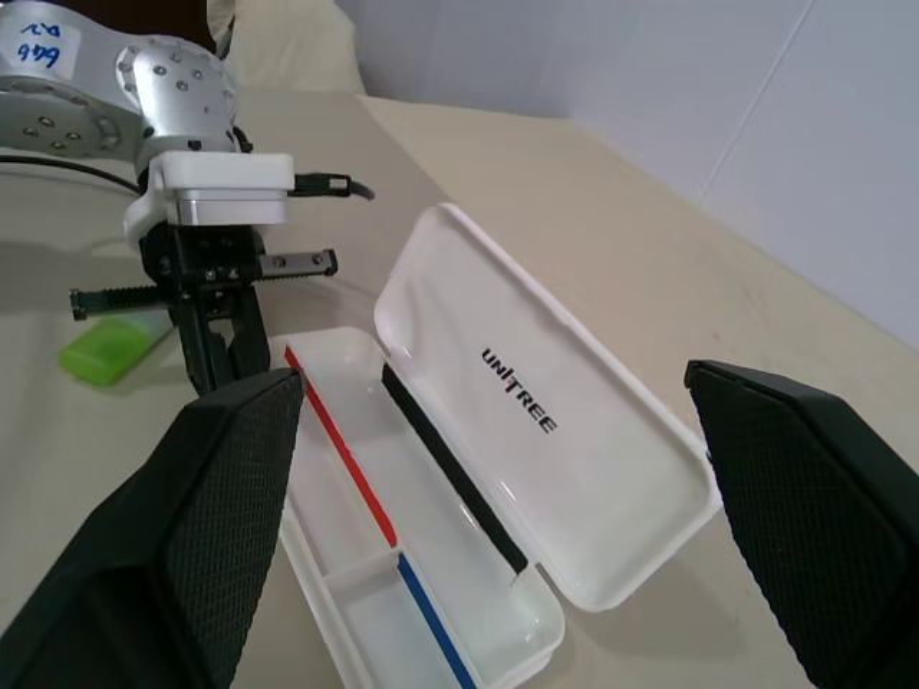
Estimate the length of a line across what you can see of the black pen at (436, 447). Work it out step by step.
True span ≈ 13.2 cm
Edges: (382, 370), (522, 571)
Span in pixels = √((522 − 382)² + (571 − 370)²) = 245 px
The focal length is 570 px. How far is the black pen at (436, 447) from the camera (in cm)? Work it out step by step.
Depth = focal length × true span ÷ span in pixels = 570 × 13.2 ÷ 245 = 30.7 cm
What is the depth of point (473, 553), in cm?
25.9
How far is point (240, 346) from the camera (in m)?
0.29
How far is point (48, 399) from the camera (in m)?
0.26
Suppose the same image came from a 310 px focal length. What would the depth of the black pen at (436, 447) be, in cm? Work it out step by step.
Depth = focal length × true span ÷ span in pixels = 310 × 13.2 ÷ 245 = 16.7 cm
